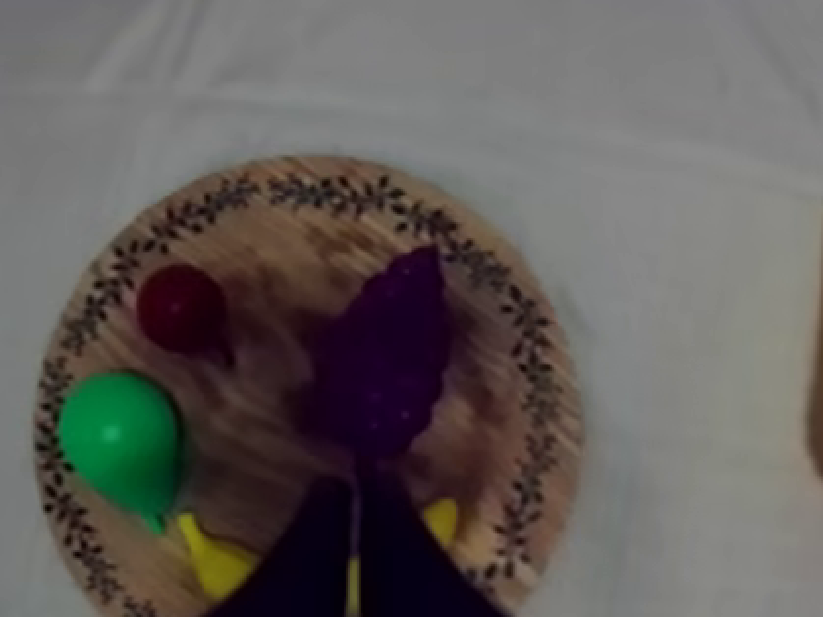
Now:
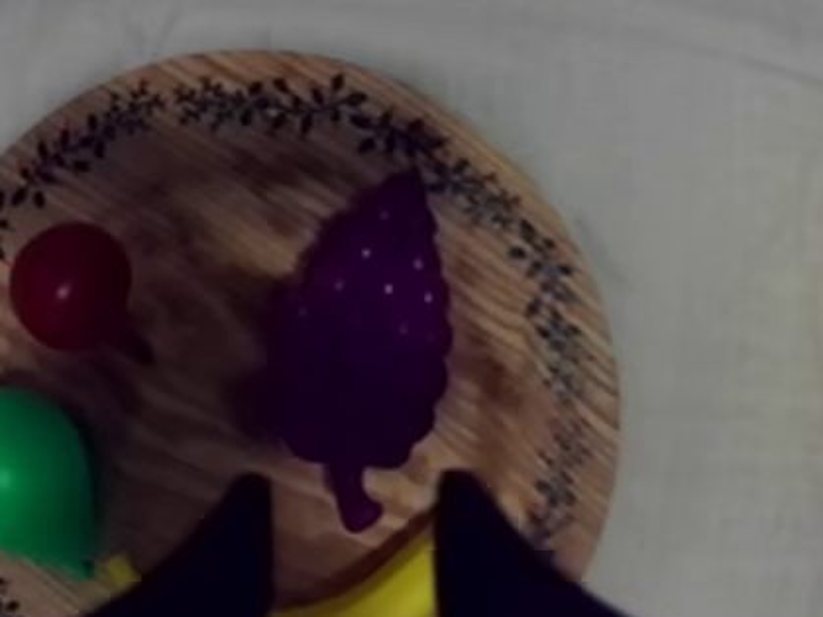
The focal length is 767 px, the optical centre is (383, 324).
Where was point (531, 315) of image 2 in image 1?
[515, 355]
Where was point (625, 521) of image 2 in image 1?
[590, 528]
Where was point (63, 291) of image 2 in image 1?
[176, 307]
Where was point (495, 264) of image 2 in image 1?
[490, 316]
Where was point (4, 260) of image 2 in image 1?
[133, 288]
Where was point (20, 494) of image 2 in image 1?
[120, 447]
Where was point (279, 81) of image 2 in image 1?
[343, 179]
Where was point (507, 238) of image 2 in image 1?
[499, 297]
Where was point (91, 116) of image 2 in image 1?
[207, 194]
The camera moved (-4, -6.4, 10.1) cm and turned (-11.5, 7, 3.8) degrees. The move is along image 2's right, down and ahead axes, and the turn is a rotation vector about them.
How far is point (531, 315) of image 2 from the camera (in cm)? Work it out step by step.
Same point in image 1: (515, 355)
Lens distortion: small
Corrected for the turn = (515, 355) rotated by (11.5, -7, -3.8) degrees = (418, 195)
Shift in y = 195 - 315 = -120 px
Pixels from centre = 195 - 324 = -129 px
Depth = (focal length × move down - pixels from centre × move ahead) / shift = (767 × (-6.4) - (-129) × 10.1) / (-120) = (-4908.8 - (-1302.9)) / (-120) = -3605.9 / (-120) = 30.0 cm
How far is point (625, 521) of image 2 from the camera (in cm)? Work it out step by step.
Same point in image 1: (590, 528)
Lens distortion: too large to triangulate
Depth by eye ≈ 31.5 cm
